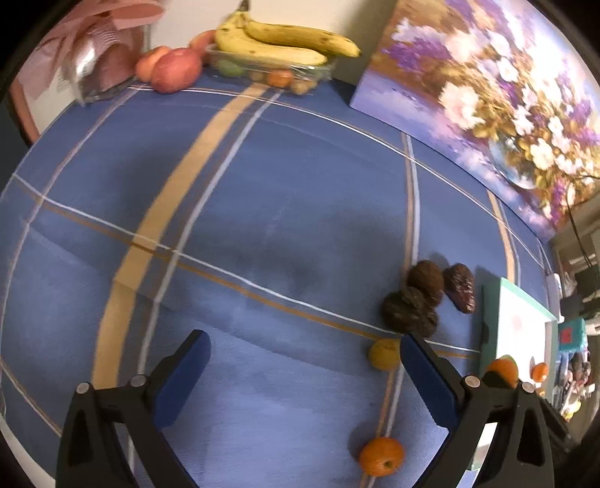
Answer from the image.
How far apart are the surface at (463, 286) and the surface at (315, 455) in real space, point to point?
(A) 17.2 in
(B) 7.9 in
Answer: B
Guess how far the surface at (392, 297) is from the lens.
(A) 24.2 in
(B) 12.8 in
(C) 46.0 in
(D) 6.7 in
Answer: D
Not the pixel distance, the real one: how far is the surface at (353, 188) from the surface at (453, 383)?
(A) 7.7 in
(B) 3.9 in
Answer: A
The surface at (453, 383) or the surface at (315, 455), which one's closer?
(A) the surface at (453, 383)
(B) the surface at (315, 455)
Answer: A
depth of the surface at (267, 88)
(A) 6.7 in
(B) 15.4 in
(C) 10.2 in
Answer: C
